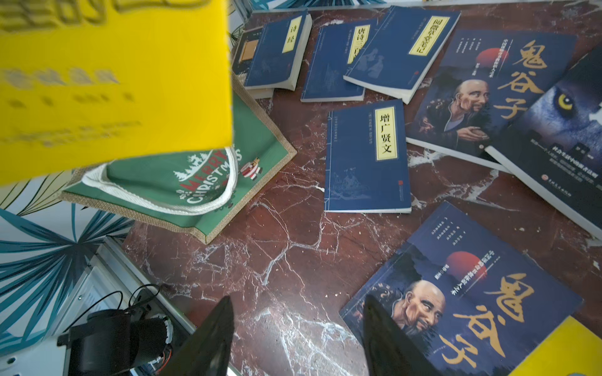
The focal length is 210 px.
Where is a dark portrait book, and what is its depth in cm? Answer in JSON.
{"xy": [498, 68], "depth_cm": 31.8}
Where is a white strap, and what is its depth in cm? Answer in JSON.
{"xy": [95, 178], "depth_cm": 23.6}
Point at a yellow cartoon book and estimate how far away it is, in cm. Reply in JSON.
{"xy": [116, 76], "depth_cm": 8.8}
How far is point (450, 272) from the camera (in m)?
0.27
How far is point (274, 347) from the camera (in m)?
0.32
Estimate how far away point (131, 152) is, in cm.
10.6
